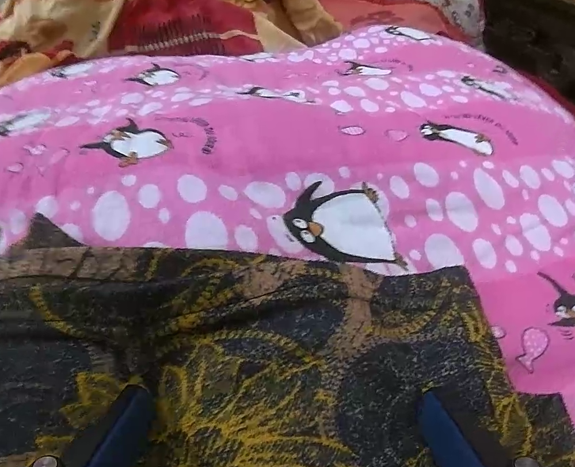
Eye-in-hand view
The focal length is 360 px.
<question>For this image, determine the depth of the spot at pixel <133, 358>. I need it in meters.</question>
<answer>approx. 0.105 meters</answer>
<question>The dark garment at pixel <276, 405> vs the pink penguin-print sheet at pixel <252, 157>, which is nearer the lens?</question>
<answer>the dark garment</answer>
<question>Let me know the depth of the spot at pixel <343, 305>. I need it in meters.</question>
<answer>approx. 0.116 meters</answer>
<question>Is the spot at pixel <220, 380> nearer to the point the photo was taken from than the spot at pixel <554, 240>? True or false?</question>
<answer>true</answer>
<question>How far into the scene is the spot at pixel <380, 203>, counting from the camera? I need it in meters.</question>
<answer>approx. 0.166 meters</answer>
<question>If I'm looking through this camera, how far away is the spot at pixel <547, 72>? I need it in meters.</question>
<answer>approx. 0.736 meters</answer>
<question>I'd like the distance from the camera to the spot at pixel <86, 186>. I need it in meters.</question>
<answer>approx. 0.147 meters</answer>
<question>Estimate the true distance between the spot at pixel <554, 240> and the pink penguin-print sheet at pixel <252, 157>. I need it in meters.</question>
<answer>approx. 0.166 meters</answer>
